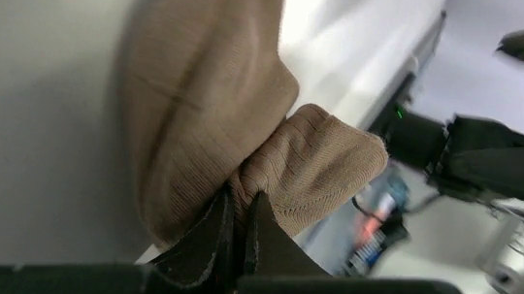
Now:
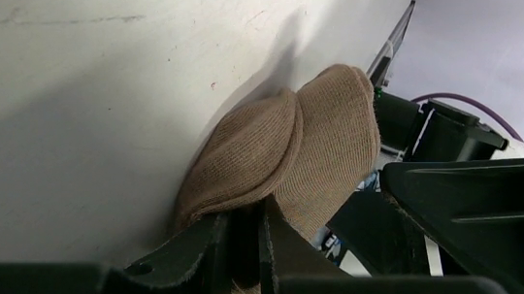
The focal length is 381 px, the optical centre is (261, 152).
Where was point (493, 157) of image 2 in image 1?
hidden
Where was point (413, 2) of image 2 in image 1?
[444, 14]
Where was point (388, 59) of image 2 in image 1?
[412, 76]
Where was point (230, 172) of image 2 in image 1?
moved
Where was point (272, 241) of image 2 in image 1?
on the gripper
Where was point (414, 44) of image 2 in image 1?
[446, 57]
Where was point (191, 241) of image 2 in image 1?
on the gripper
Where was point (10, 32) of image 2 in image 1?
out of view
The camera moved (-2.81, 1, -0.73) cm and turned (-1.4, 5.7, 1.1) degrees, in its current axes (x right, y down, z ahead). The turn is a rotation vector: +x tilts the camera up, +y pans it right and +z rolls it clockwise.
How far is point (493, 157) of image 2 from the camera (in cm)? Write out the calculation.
In image 1: hidden, so can't triangulate
Depth ≈ 40.6 cm
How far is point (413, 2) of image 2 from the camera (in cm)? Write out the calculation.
In image 1: (444, 14)
Lens distortion: small
Corrected for the turn = (444, 14) rotated by (1.4, -5.7, -1.1) degrees = (398, 6)
Disparity in x = 398 - 413 = -15 px
Pixels from centre = 398 - 261 = 137 px
Depth = (focal length * move right - pixels from centre * move ahead) / disparity = (381 * (-2.81) - 137 * (-0.73)) / (-15) = (-1070.61 - (-100.01)) / (-15) = -970.6 / (-15) = 64.7 cm
